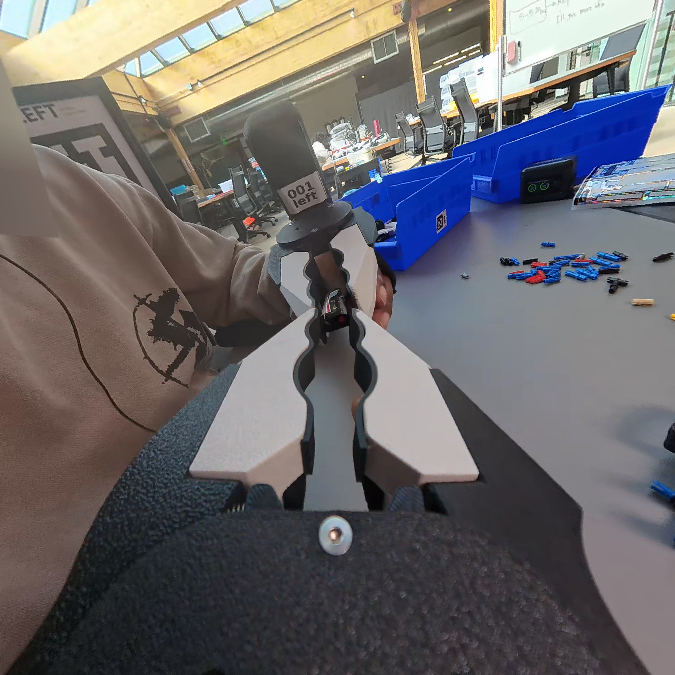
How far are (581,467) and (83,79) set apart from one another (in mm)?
949

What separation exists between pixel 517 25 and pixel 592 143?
8.576 feet

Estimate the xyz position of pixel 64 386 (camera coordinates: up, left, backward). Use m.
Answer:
(-0.035, 0.196, -0.204)

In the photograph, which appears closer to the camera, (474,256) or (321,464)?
(321,464)

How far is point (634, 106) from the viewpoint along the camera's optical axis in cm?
47.9

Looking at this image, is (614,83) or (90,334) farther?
(614,83)

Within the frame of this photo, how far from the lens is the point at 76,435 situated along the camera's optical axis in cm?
20.0

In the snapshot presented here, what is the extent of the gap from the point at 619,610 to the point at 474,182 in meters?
0.667

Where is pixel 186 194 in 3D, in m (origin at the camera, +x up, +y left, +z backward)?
(1.646, 1.735, -3.255)

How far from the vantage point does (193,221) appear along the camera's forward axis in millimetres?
3366

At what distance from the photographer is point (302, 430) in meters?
0.073

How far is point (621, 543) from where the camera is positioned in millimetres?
135

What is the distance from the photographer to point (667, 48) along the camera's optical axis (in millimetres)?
3565

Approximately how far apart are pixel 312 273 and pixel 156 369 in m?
0.178

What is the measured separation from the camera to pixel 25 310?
20.0cm

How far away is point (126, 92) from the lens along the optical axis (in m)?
4.979

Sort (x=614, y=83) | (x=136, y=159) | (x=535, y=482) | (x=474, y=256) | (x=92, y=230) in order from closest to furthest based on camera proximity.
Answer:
(x=535, y=482) < (x=92, y=230) < (x=474, y=256) < (x=136, y=159) < (x=614, y=83)
